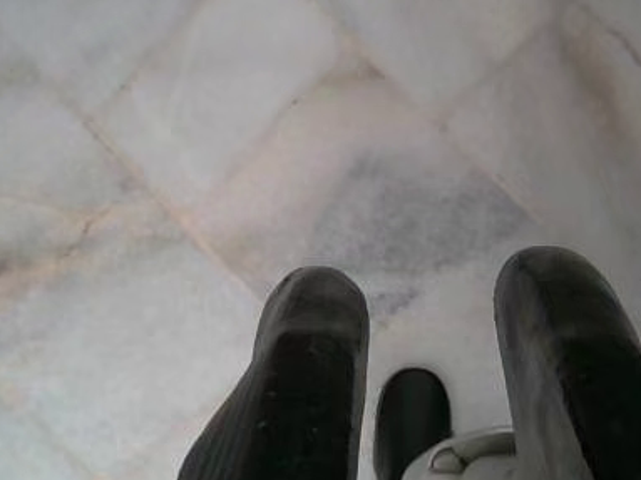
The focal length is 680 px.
Based on this photo, what's the distance between the surface at (620,250) and the surface at (181,231), in m?
Answer: 0.437
Find the depth of the surface at (161,122). [m]
Answer: 0.712
Estimate how far from the lens the surface at (184,363) is. [m]
Answer: 0.674
